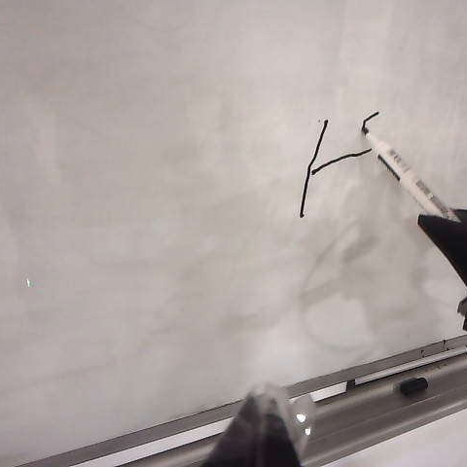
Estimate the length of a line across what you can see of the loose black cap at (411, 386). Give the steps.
True size ≈ 3.8 cm
Opposite edges: (399, 391), (426, 381)
Apparent size = √((426 - 399)² + (391 - 381)²) = 29 px
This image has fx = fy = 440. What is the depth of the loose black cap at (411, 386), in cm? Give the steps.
Depth = focal length × true size / apparent size = 440 × 3.8 / 29 = 57.7 cm
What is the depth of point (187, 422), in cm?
43.8
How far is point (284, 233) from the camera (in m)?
0.396
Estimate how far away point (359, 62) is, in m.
0.357
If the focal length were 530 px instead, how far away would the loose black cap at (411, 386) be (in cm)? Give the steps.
Depth = focal length × true size / apparent size = 530 × 3.8 / 29 = 69.4 cm
